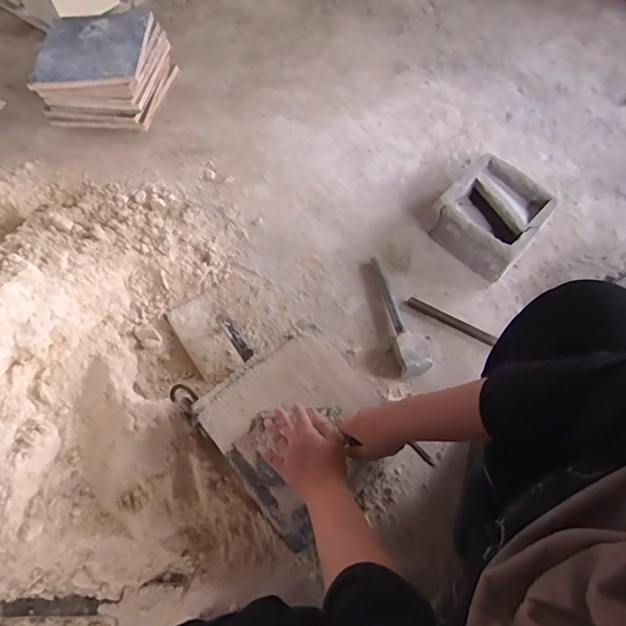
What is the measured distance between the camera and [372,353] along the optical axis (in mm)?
860

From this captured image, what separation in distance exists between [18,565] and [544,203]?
3.749 ft

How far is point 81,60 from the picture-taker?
3.247 ft

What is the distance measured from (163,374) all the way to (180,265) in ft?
0.75

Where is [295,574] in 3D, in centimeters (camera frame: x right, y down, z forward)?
(-2.7, 40.3, 68.4)

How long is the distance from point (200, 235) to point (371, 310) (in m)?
0.40

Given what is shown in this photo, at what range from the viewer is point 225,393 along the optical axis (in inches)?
27.03

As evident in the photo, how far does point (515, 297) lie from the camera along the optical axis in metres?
0.92

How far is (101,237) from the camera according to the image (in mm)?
883

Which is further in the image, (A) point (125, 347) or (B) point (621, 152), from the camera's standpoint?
(B) point (621, 152)

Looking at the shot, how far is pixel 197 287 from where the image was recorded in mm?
908

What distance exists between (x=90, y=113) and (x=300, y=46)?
1.981 ft

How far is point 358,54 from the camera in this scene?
122.4 centimetres

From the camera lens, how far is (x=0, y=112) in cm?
113.7

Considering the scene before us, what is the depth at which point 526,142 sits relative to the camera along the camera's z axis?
1.15 m

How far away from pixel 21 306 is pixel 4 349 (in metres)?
0.07

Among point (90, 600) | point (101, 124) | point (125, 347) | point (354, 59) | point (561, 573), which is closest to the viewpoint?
point (561, 573)

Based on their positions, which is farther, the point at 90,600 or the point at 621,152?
the point at 621,152

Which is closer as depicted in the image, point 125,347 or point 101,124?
point 125,347

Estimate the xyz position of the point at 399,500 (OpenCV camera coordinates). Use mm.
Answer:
(146, 314, 743)

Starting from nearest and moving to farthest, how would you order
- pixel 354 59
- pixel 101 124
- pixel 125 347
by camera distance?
pixel 125 347 < pixel 101 124 < pixel 354 59

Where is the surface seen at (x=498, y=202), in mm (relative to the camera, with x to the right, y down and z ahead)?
(404, -240, 964)

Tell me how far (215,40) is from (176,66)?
0.525 feet
